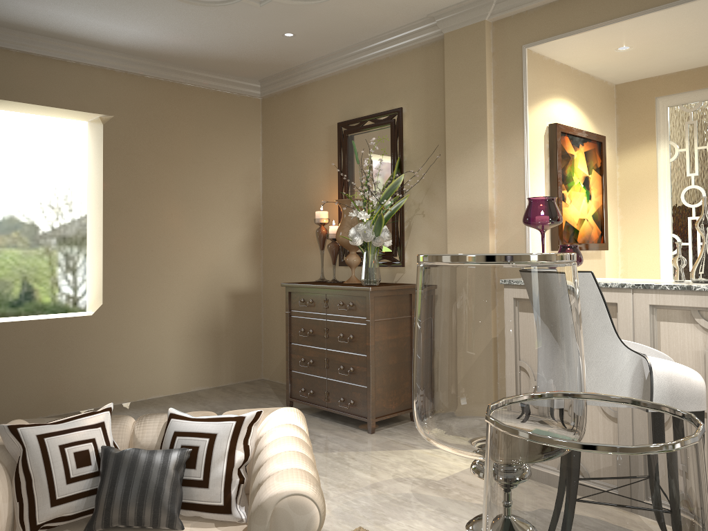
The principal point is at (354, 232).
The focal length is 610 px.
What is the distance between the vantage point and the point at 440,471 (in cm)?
278

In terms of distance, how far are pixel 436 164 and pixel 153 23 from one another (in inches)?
74.0

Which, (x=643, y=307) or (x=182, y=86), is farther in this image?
(x=182, y=86)

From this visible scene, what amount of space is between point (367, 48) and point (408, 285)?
5.27 ft

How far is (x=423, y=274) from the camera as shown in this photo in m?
0.91

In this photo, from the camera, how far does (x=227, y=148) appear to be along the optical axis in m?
4.75

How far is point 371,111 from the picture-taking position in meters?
4.05

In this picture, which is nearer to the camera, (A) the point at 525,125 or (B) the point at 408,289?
(A) the point at 525,125

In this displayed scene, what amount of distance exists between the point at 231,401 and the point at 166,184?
160cm

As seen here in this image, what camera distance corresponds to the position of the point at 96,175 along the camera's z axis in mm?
4172

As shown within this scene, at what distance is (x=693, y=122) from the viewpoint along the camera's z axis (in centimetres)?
362

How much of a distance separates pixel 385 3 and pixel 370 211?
1163 mm

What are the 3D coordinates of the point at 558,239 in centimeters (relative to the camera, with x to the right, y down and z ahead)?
(110, 4, 329)

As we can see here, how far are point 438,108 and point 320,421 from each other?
1985 mm

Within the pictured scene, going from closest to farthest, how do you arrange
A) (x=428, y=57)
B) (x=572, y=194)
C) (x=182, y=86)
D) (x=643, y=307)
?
(x=643, y=307) → (x=572, y=194) → (x=428, y=57) → (x=182, y=86)

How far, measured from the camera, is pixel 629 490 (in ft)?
1.86

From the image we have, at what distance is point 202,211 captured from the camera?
4.59m

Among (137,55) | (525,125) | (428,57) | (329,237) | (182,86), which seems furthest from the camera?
(182,86)

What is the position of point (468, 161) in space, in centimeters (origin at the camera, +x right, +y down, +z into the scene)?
(63, -40, 340)

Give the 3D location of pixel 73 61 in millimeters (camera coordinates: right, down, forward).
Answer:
(-1818, -1107, 3969)

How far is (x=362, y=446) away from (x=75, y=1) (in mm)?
2820

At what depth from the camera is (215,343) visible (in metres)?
4.62

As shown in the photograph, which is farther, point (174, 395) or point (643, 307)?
point (174, 395)
